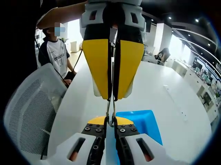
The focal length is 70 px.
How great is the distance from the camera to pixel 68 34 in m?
2.84

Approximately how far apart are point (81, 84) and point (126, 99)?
0.738 ft

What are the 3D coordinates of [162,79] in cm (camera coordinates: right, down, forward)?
(40.0, -3.5, 47.8)

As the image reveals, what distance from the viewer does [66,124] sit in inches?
6.96

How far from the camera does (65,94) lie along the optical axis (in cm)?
27.9

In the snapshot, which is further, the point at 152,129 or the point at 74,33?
the point at 74,33

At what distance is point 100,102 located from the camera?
0.27 m

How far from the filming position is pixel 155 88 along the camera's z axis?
0.38m

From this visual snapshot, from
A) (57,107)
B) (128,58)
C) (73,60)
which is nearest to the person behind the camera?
(128,58)

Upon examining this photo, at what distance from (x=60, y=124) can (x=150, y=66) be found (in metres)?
0.81

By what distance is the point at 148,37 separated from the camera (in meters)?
2.83

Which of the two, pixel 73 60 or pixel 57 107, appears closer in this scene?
pixel 57 107

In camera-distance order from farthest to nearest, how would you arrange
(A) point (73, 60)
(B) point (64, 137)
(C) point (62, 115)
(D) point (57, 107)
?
(A) point (73, 60) → (D) point (57, 107) → (C) point (62, 115) → (B) point (64, 137)

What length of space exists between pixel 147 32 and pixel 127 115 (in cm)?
180.9

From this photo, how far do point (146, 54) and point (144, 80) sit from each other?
2807 mm

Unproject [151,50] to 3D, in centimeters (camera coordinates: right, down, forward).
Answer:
(180.5, -152.9, 273.6)

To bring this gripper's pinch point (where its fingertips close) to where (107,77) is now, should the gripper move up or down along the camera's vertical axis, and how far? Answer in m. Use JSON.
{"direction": "up", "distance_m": 0.066}

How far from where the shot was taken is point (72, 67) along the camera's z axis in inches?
32.27

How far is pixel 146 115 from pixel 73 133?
0.24 metres

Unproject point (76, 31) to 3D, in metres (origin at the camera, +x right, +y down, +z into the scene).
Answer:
(-1.874, -2.843, 2.837)

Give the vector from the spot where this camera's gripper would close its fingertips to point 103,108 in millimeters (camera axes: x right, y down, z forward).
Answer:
(-35, 27, 129)

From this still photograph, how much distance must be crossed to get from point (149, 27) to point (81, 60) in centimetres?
238.6

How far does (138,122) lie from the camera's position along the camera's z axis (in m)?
0.21

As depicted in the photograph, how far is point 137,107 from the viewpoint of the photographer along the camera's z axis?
10.56 inches

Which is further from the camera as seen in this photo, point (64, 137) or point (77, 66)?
point (77, 66)

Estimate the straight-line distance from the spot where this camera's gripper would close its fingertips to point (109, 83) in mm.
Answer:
95

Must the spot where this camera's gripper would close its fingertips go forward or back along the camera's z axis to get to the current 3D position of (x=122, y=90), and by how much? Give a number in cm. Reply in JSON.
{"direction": "back", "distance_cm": 7.2}
